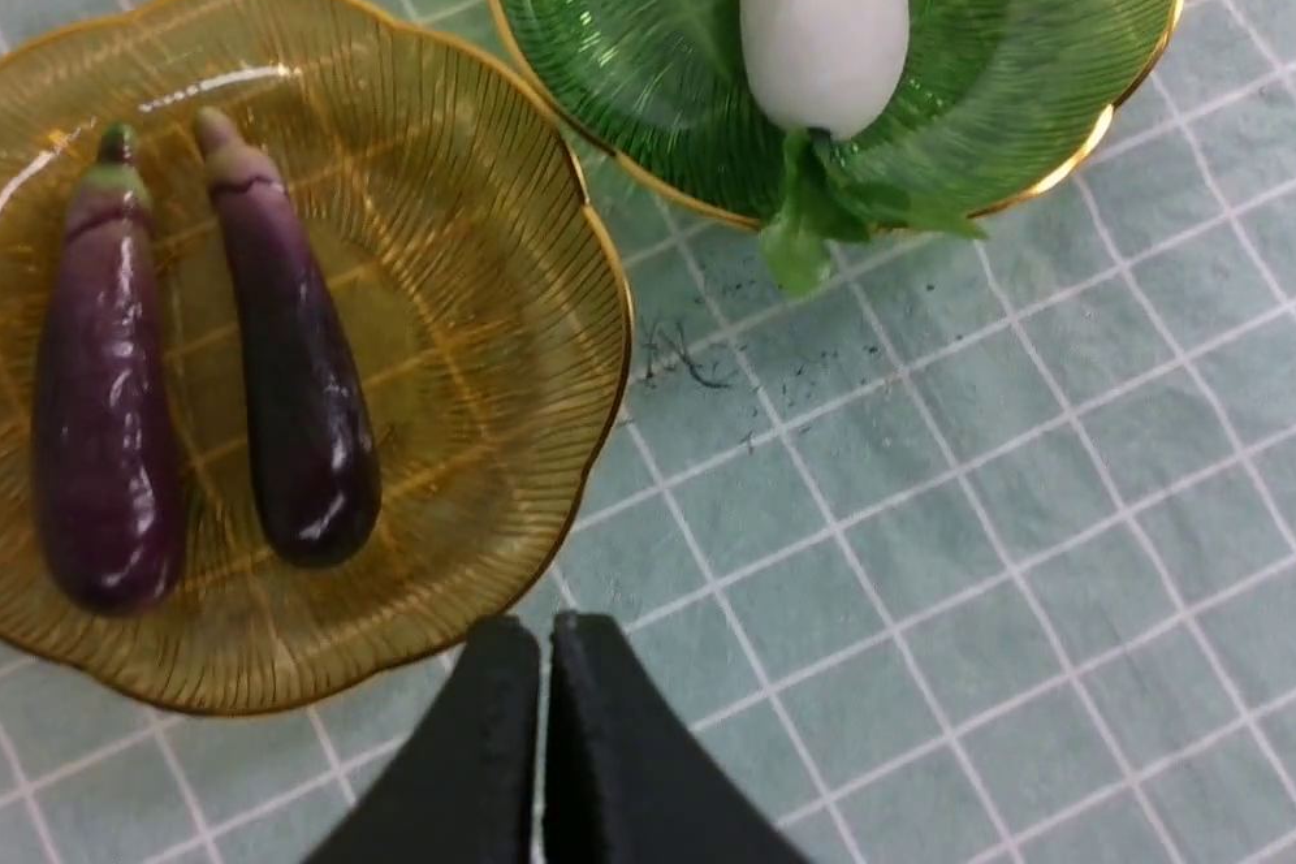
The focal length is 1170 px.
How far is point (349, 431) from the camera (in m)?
0.374
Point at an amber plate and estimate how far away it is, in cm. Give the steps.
Pixel: (410, 137)
Edges: (110, 17), (371, 674)
Span in pixels = sqrt((371 - 110)**2 + (674 - 17)**2) = 707 px
Physical span ~ 23.7 cm
Depth = focal length * physical span / span in pixels = 1170 * 23.7 / 707 = 39.2 cm
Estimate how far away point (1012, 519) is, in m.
0.412
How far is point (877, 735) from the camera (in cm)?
39.8
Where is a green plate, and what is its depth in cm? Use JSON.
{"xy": [1046, 3], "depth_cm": 44.1}
